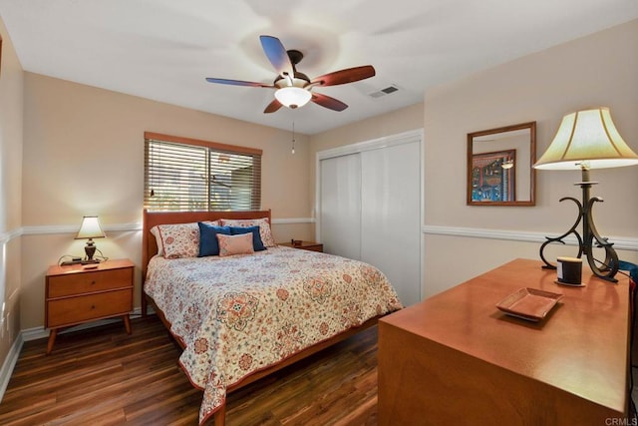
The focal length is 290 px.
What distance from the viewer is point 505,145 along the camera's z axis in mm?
2516

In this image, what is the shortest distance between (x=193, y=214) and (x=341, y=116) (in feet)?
7.52

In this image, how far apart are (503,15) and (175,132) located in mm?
3372

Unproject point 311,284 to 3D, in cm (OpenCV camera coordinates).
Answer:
(-6, 53, 213)

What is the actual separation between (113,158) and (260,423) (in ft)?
9.71

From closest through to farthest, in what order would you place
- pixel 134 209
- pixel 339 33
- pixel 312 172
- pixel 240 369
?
1. pixel 240 369
2. pixel 339 33
3. pixel 134 209
4. pixel 312 172

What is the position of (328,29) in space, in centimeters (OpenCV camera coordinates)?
(7, -129, 202)

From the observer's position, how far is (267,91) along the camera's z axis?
3.06 meters

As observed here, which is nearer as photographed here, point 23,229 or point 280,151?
point 23,229

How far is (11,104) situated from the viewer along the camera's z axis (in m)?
2.20

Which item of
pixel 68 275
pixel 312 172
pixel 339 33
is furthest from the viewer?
pixel 312 172

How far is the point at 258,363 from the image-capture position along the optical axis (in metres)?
1.77

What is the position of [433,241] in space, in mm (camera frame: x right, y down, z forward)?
(1211, 307, 3049)

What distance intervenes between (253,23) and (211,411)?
2366 millimetres

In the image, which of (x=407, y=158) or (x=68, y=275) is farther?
(x=407, y=158)

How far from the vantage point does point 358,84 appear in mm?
2873

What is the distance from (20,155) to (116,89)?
106 cm

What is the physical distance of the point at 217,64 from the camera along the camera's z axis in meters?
2.48

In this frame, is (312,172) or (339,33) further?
(312,172)

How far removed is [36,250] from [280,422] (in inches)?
109

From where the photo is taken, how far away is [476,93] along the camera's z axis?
2693 mm

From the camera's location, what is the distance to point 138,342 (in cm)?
262

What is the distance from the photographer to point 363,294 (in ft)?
7.95
